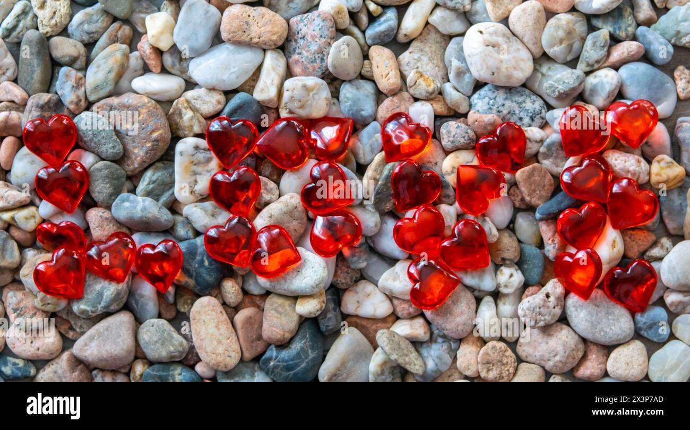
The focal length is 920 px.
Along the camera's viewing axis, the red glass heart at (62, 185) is 37.5 centimetres out.
